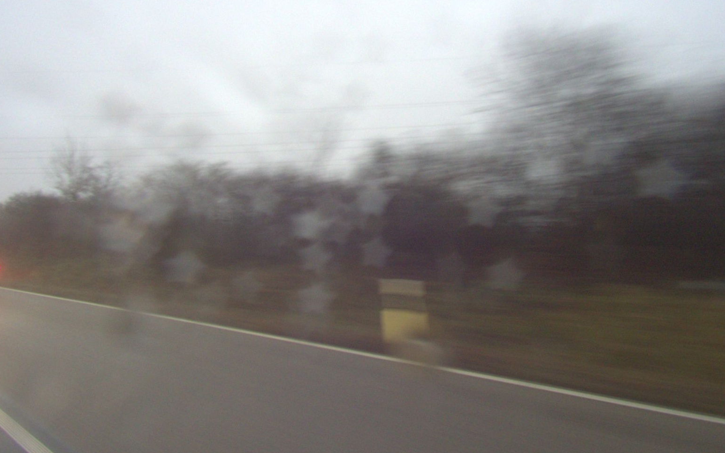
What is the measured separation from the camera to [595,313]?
7.75 m

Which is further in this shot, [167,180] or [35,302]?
[167,180]

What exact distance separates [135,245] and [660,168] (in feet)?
66.6

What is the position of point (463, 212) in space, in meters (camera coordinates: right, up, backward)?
(2.42, 0.32, -11.33)

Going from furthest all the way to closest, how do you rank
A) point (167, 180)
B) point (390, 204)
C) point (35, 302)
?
point (167, 180) → point (35, 302) → point (390, 204)

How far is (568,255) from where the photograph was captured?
9.21 meters

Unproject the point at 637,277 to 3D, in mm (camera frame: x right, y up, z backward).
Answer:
(4739, -863, -8289)

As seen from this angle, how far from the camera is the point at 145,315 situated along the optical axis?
10163 mm

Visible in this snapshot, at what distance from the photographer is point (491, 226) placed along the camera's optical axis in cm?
1076

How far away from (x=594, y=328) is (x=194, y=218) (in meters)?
14.8

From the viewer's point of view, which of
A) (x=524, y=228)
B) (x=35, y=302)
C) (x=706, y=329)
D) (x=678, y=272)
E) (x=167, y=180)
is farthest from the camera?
(x=167, y=180)

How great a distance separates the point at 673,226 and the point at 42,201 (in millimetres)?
36112

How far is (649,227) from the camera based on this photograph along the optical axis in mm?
8798

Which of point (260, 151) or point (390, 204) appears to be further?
point (260, 151)

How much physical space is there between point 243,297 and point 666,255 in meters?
10.0

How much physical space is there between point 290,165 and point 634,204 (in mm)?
10002

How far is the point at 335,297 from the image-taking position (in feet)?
36.9

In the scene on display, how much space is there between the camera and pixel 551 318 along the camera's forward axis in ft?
26.4

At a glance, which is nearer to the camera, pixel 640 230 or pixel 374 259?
pixel 640 230

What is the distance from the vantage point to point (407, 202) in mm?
12290

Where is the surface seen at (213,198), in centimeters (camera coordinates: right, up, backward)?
(-570, 103, -1773)

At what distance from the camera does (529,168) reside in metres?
10.5

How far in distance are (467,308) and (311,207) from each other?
6.78 m
